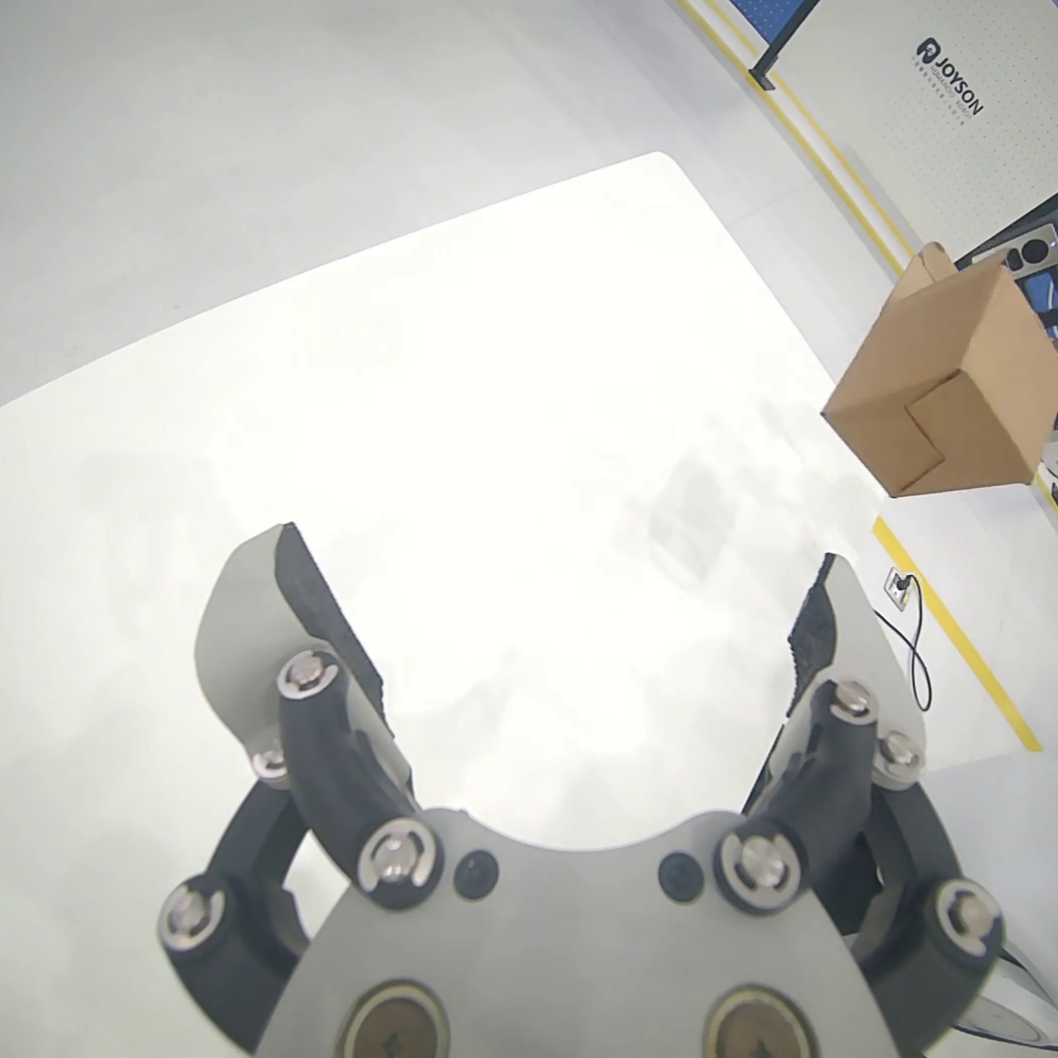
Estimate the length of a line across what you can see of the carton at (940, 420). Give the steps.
Physical size ≈ 12.6 cm
Edge pixels: (895, 497), (1020, 289)
Apparent size = sqrt((1020 - 895)^2 + (497 - 289)^2) = 243 px
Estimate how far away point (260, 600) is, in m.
0.083
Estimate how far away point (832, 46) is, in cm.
212.0
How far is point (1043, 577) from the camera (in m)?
2.351
